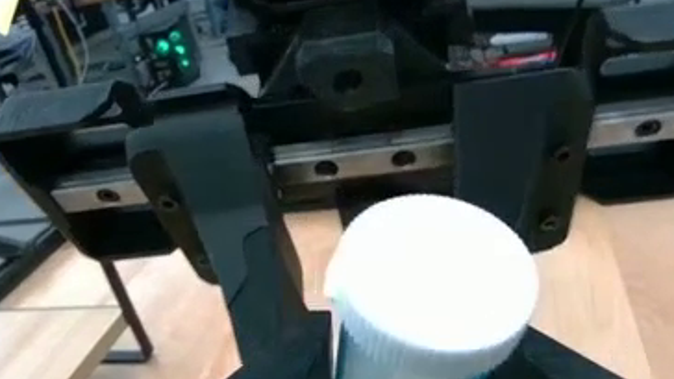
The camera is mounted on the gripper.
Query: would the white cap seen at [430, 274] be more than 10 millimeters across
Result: yes
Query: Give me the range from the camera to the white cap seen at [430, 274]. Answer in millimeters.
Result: around 76 millimeters
